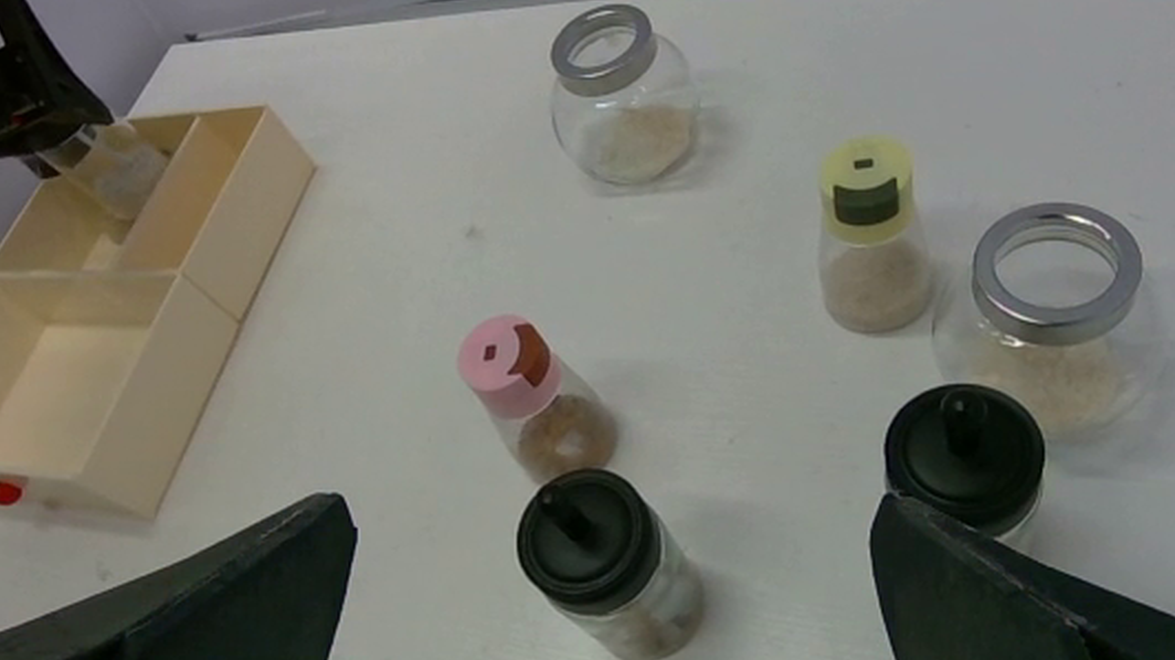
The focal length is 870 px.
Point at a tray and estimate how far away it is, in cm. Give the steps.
Pixel: (40, 380)
Edges: (10, 500), (188, 115)
Apparent size = √((188 − 10)² + (500 − 115)²) = 424 px
Physical size ≈ 33.6 cm
Depth = focal length × physical size ÷ apparent size = 870 × 33.6 ÷ 424 = 68.9 cm
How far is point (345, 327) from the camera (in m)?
0.648
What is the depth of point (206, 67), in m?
0.907
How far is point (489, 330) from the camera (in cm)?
46.1
